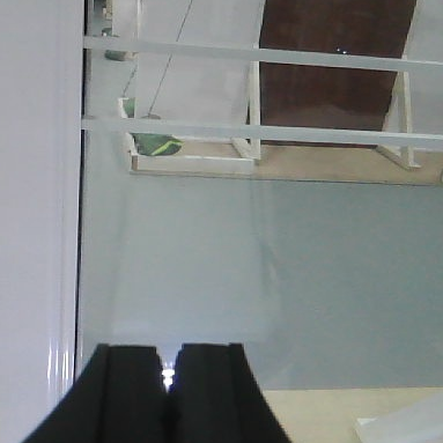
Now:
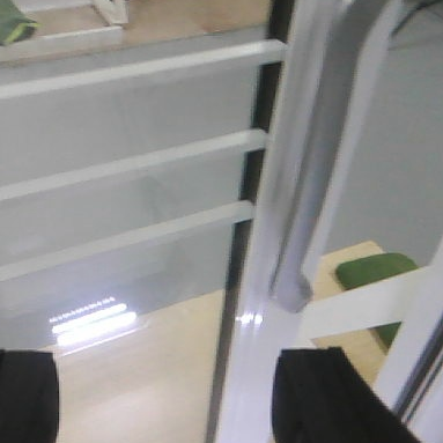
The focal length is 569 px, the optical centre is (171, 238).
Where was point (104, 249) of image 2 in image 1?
[256, 136]
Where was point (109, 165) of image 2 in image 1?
[280, 55]
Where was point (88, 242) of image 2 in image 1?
[246, 124]
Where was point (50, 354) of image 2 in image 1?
on the gripper
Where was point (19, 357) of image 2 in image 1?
on the gripper
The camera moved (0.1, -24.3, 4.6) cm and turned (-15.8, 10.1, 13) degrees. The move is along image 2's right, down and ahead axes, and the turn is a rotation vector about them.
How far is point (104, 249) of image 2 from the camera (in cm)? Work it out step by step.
In image 1: (256, 136)
Lens distortion: small
Without the rotation = (256, 136) rotated by (15.8, -10.1, -13) degrees = (112, -43)
Parallax in y = -43 − 249 = -292 px
Pixels from centre = -43 − 238 = -281 px
Depth = (focal length × move down − pixels from centre × move ahead) ÷ parallax = (569 × (-24.3) − (-281) × 4.6) ÷ (-292) = (-13826.7 − (-1292.6)) ÷ (-292) = -12534.1 ÷ (-292) = 42.9 cm
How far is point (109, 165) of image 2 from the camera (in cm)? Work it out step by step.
In image 1: (280, 55)
Lens distortion: small
Without the rotation = (280, 55) rotated by (15.8, -10.1, -13) degrees = (118, -147)
Parallax in y = -147 − 165 = -312 px
Pixels from centre = -147 − 238 = -385 px
Depth = (focal length × move down − pixels from centre × move ahead) ÷ parallax = (569 × (-24.3) − (-385) × 4.6) ÷ (-312) = (-13826.7 − (-1771)) ÷ (-312) = -12055.7 ÷ (-312) = 38.6 cm
